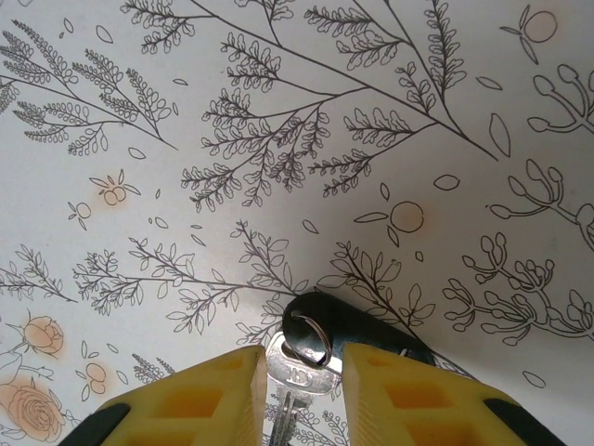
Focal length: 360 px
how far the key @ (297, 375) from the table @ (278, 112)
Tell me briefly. About 3.2 in, straight-line.
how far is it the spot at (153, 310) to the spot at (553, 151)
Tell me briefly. Around 5.1 in.
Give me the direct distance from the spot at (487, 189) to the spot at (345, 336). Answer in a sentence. My estimate is 2.3 in.
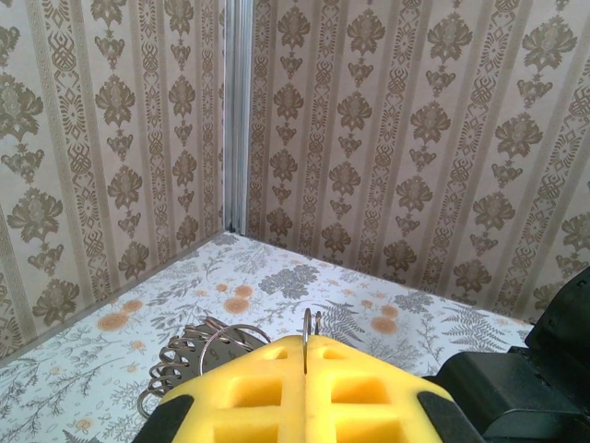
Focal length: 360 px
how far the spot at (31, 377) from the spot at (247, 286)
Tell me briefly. About 12.6 in, straight-line.
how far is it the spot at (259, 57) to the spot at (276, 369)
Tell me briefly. Around 29.8 in.
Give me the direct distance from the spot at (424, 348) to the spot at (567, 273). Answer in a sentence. My estimate is 12.3 in.
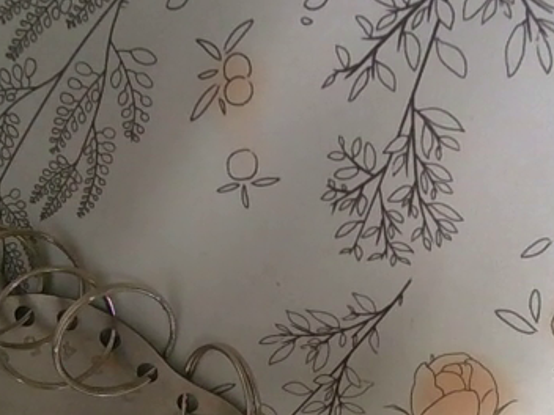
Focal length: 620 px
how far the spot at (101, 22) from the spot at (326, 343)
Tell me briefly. About 2.8 in, straight-line.
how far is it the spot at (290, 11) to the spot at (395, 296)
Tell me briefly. Around 2.1 in.
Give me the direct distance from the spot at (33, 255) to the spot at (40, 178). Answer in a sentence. My estimate is 0.6 in.
